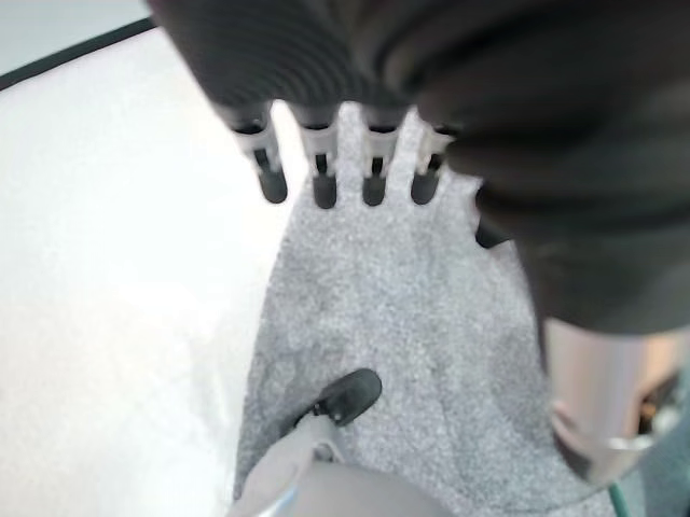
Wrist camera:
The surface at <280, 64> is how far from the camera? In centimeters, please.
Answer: 10.7 cm
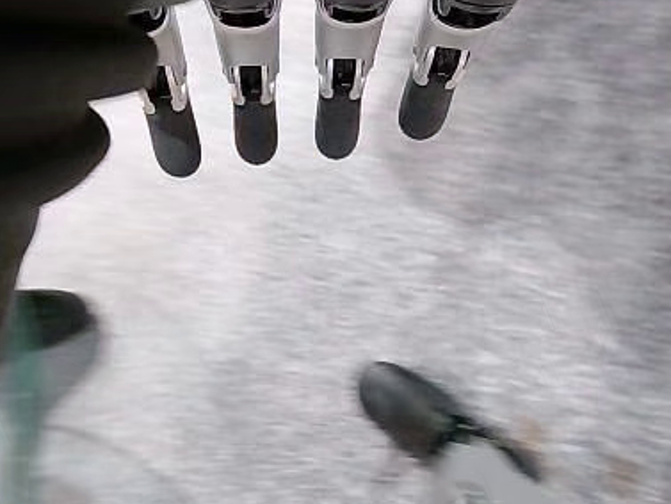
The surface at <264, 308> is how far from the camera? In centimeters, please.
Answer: 65.1 cm
